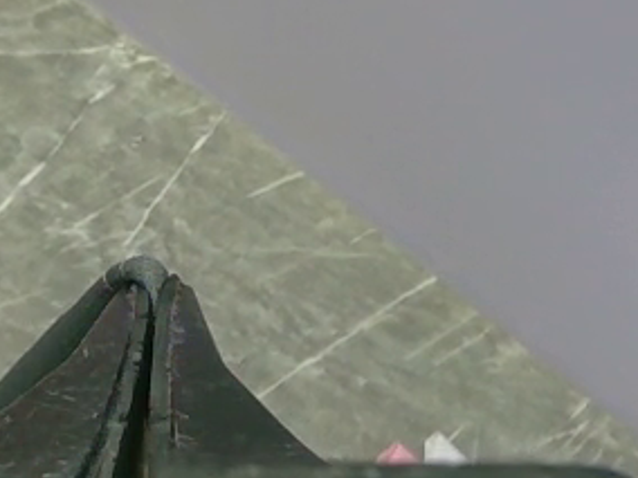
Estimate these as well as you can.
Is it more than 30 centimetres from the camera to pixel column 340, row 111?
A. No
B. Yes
B
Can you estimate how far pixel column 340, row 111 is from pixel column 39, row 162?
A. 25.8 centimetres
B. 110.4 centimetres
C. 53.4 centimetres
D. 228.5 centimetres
A
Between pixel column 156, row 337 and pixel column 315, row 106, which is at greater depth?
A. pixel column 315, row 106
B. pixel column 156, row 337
A
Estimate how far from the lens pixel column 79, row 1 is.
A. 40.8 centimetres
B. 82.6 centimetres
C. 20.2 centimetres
B
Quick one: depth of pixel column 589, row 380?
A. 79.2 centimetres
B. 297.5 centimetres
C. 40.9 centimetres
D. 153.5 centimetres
A
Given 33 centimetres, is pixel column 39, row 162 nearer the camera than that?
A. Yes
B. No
B
